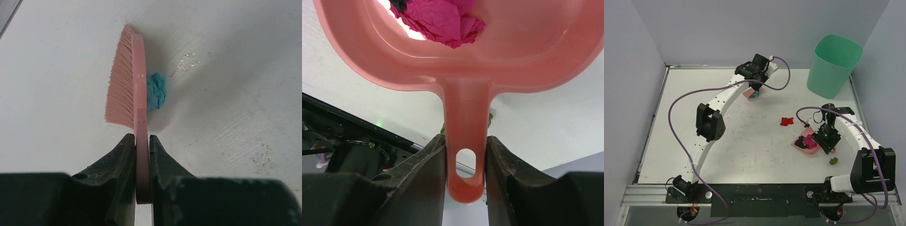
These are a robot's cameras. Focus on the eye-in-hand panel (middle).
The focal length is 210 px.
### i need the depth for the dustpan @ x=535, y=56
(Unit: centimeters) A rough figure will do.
The camera is separated from the dustpan @ x=535, y=56 by 13 centimeters.

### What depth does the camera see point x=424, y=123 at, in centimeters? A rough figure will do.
The camera depth at point x=424, y=123 is 24 centimeters.

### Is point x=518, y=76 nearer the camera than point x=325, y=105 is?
Yes

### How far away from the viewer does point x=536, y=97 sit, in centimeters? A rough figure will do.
The depth of point x=536, y=97 is 20 centimeters.

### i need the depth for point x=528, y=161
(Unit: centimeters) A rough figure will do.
Seen from the camera, point x=528, y=161 lies at a depth of 31 centimeters.

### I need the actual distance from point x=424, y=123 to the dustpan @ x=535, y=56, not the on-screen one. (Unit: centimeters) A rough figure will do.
The real-world distance between point x=424, y=123 and the dustpan @ x=535, y=56 is approximately 15 centimeters.

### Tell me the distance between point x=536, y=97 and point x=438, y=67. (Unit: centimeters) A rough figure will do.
The 3D distance between point x=536, y=97 and point x=438, y=67 comes to 12 centimeters.

